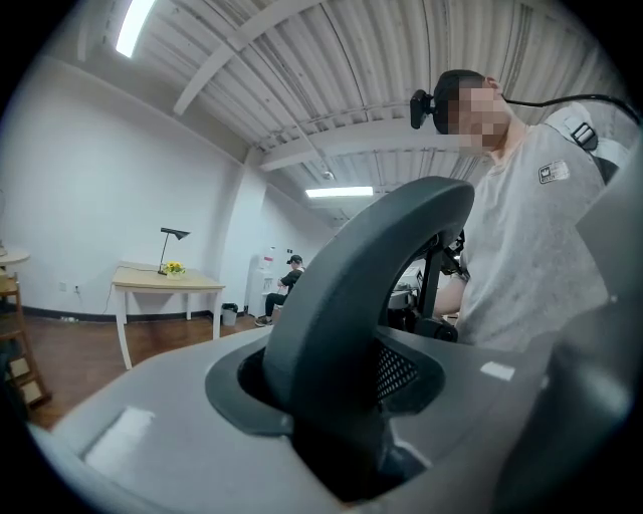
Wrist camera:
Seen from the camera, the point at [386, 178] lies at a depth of 262 cm.
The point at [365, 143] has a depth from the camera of 152 cm.
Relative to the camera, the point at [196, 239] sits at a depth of 178 cm.
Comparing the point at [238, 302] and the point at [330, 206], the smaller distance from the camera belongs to the point at [238, 302].
